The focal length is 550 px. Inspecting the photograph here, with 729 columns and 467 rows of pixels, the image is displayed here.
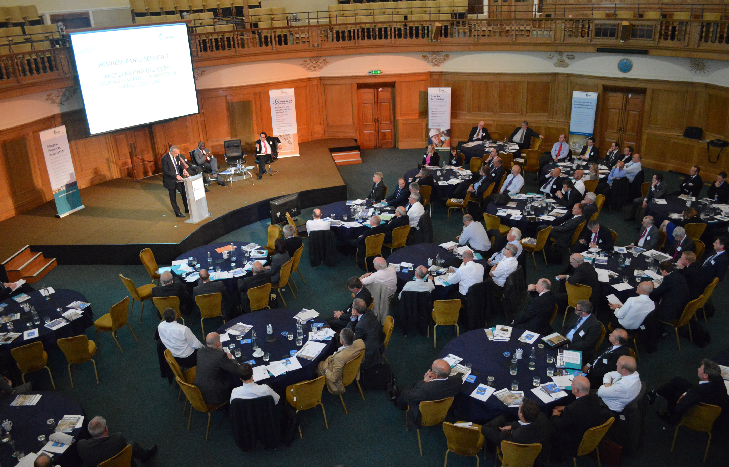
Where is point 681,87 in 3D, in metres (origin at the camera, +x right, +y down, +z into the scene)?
(8.21, -3.79, 14.32)

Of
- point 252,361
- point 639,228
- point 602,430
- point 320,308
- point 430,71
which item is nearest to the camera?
point 602,430

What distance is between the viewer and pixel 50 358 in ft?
27.0

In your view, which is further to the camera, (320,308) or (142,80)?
(142,80)

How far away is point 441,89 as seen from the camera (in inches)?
690

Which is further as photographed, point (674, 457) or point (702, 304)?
point (702, 304)

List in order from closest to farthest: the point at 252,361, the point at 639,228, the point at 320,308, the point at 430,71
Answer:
1. the point at 252,361
2. the point at 320,308
3. the point at 639,228
4. the point at 430,71

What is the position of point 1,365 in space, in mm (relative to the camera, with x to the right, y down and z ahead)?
(-4820, 1760, 7352)

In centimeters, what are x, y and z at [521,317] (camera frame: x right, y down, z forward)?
(210, 112, 739)

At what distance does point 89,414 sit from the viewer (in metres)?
7.12

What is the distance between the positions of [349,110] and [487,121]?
4519 mm

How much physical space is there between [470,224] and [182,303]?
4.78 m

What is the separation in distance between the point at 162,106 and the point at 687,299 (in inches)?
488

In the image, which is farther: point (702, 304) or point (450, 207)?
point (450, 207)

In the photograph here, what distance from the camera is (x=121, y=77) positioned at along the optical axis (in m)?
13.0

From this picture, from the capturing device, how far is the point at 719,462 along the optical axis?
19.5 feet

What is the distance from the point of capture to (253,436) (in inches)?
243

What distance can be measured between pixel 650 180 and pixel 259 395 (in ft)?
40.8

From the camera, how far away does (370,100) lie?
1822 cm

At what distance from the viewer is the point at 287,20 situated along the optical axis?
55.0 feet

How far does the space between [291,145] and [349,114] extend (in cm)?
288

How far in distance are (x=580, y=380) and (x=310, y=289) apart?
17.8ft

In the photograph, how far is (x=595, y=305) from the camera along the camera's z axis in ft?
26.3
